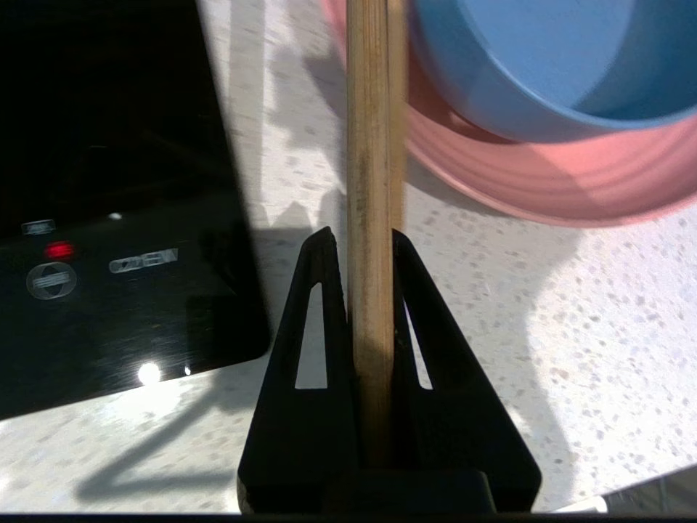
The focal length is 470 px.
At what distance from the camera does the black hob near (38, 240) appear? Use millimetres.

155 millimetres from the camera.

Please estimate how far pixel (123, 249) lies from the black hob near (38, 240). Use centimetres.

Estimated: 3 centimetres.

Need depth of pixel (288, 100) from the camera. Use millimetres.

I'd estimate 177 millimetres.

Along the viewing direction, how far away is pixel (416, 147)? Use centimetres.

It's roughly 16 centimetres from the lens.

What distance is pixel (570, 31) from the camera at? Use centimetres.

The camera is 18 centimetres from pixel (570, 31).

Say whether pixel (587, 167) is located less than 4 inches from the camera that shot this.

No

